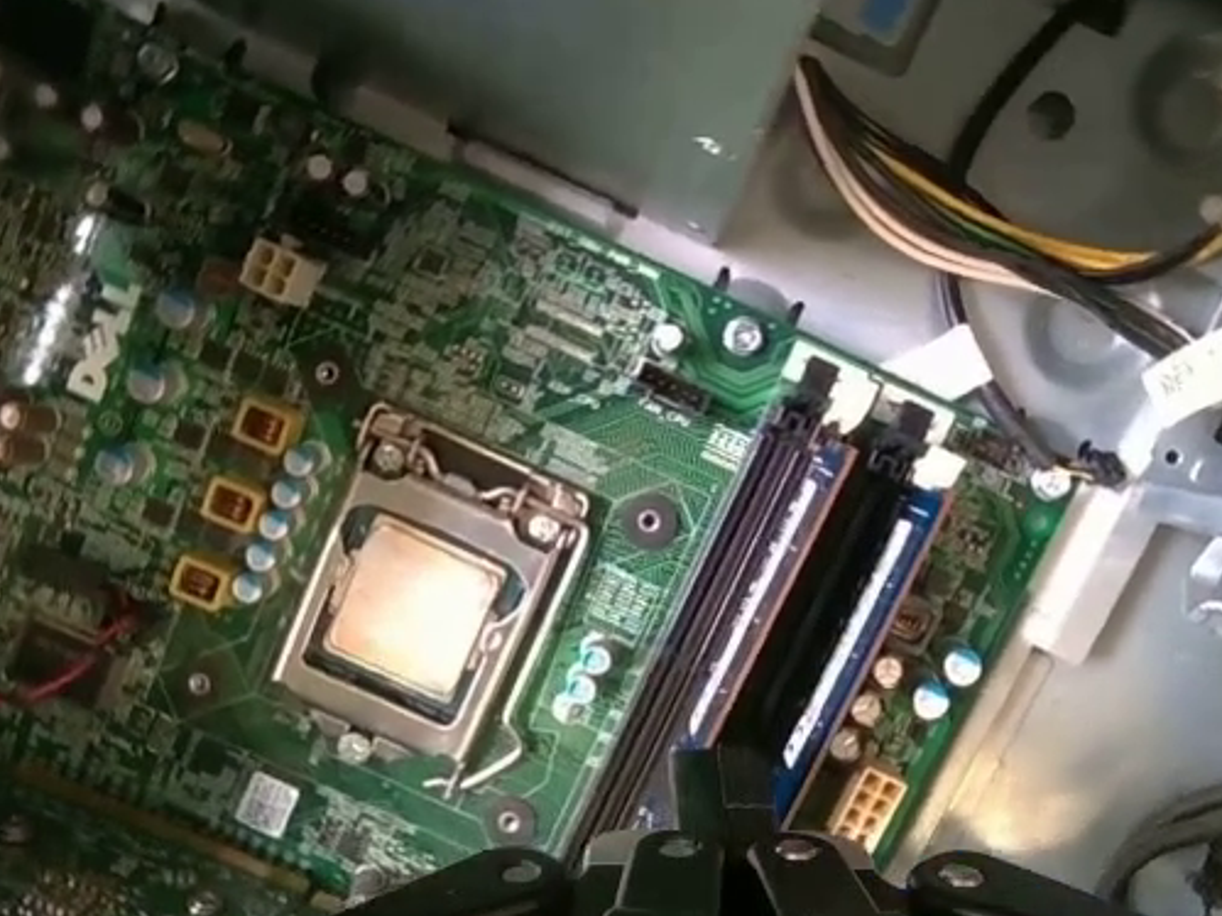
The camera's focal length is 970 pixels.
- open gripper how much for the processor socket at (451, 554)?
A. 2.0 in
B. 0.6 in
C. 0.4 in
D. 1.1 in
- A.
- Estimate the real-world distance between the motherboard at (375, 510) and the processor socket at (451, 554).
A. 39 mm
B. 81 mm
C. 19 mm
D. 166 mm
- C.
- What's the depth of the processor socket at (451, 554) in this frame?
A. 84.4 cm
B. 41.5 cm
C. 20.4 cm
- C.
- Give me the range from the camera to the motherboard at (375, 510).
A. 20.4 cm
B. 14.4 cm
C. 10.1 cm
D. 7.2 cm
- A.
